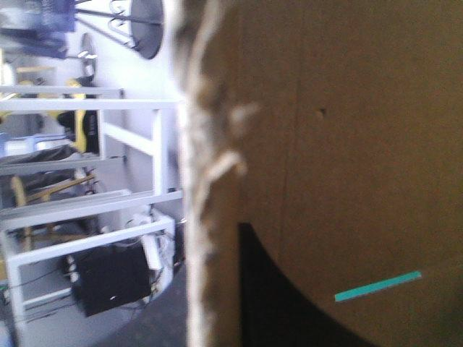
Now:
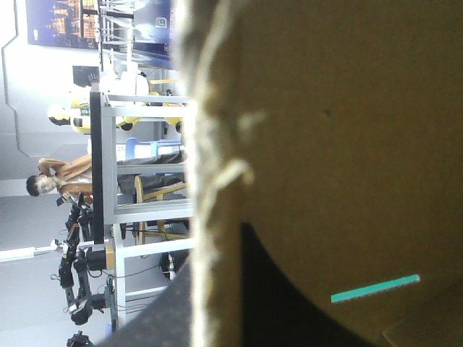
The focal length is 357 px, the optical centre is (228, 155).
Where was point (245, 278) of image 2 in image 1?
on the gripper
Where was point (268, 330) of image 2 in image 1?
on the gripper
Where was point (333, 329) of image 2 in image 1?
on the gripper
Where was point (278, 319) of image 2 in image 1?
on the gripper
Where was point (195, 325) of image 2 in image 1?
on the gripper
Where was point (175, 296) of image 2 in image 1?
on the gripper
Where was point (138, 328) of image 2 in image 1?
on the gripper
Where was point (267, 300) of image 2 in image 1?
on the gripper
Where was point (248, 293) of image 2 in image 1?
on the gripper
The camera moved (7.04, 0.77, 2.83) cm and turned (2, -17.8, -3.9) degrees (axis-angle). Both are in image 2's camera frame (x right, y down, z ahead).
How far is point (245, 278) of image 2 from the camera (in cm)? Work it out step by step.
In image 1: it moves with the camera, so can't triangulate
Estimated depth ≈ 8.3 cm
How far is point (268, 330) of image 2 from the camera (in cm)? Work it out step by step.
In image 1: it moves with the camera, so can't triangulate
Estimated depth ≈ 6.2 cm
